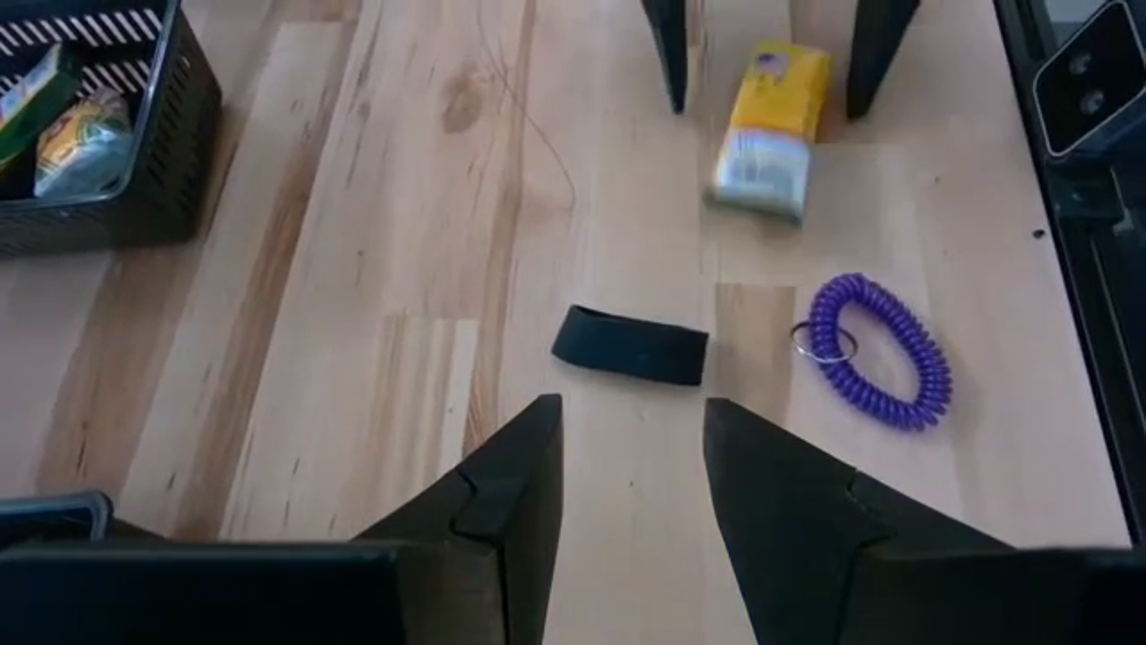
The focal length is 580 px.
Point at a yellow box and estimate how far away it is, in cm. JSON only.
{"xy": [761, 171], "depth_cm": 23.2}
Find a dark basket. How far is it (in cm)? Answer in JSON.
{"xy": [133, 34], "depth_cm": 26.3}
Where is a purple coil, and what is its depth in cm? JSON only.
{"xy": [905, 414], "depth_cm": 20.1}
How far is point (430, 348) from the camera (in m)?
0.233
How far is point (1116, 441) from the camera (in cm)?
19.9
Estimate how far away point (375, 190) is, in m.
0.263
